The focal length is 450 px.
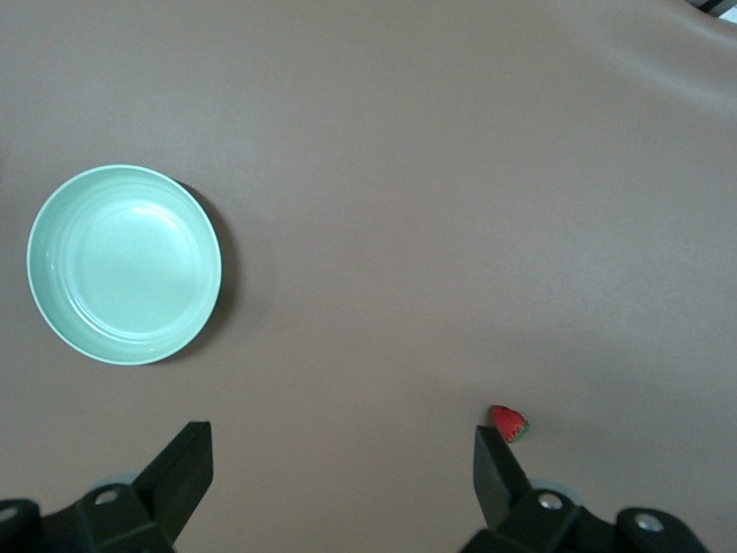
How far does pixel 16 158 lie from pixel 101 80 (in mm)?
122

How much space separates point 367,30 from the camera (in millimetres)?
432

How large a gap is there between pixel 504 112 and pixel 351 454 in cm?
37.8

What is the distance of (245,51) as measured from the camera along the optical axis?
1.440ft

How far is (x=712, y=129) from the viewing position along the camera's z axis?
1.400 feet

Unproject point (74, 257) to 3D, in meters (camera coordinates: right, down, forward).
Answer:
(-0.307, -0.025, 0.456)

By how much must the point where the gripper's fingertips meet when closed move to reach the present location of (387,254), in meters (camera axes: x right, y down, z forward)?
(0.026, -0.090, 0.284)

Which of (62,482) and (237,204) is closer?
(237,204)

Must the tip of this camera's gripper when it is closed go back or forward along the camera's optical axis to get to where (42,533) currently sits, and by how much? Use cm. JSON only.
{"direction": "back", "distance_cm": 6.6}

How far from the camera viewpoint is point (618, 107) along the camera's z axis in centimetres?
42.8

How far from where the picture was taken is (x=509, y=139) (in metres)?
0.435

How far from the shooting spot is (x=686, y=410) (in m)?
0.450

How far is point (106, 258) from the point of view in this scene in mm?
457

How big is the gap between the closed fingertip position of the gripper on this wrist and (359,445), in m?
0.319

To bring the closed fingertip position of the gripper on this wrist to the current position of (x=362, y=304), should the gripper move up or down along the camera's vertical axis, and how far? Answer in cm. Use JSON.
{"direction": "up", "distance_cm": 3.9}

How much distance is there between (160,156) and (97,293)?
156mm

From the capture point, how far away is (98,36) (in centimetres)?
44.4

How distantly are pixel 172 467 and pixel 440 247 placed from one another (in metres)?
0.357

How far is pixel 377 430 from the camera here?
1.517 ft

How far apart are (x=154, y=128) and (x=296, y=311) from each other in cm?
23.4

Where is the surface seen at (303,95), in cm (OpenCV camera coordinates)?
(-6.8, -18.4, 44.0)

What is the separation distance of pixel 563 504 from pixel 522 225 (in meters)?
0.369

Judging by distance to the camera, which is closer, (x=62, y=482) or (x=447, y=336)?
(x=447, y=336)

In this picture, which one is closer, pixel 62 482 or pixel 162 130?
pixel 162 130

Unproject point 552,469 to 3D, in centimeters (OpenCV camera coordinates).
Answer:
(18.7, 19.5, 45.9)
